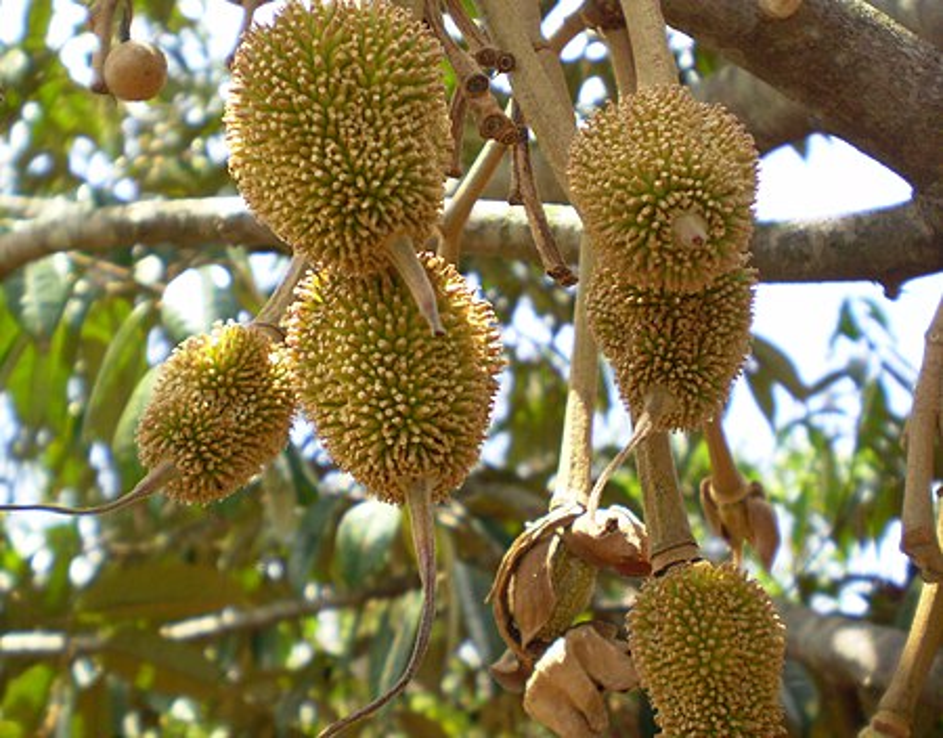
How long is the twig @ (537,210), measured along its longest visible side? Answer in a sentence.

The estimated length of the twig @ (537,210) is 1.7 inches.

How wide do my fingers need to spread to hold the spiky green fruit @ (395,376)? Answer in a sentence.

The width across the spiky green fruit @ (395,376) works out to 1.8 inches.

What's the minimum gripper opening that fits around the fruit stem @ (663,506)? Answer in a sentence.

The real width of the fruit stem @ (663,506) is roughly 0.4 inches.

